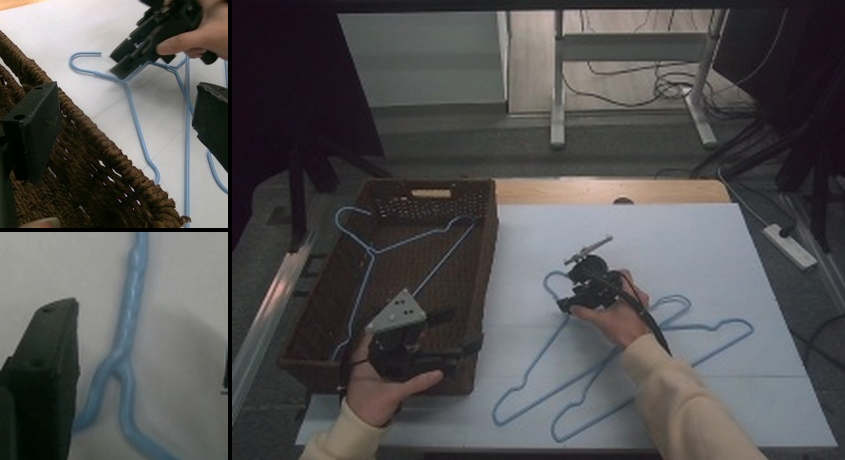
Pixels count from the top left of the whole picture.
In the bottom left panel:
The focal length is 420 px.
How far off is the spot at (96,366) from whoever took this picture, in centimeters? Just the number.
12.3
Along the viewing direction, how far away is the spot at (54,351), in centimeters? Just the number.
7.8
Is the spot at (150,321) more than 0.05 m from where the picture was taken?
yes
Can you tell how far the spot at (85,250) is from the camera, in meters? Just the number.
0.129
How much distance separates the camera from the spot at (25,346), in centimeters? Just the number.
8.0
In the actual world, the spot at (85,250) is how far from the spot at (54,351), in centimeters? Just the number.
6.0
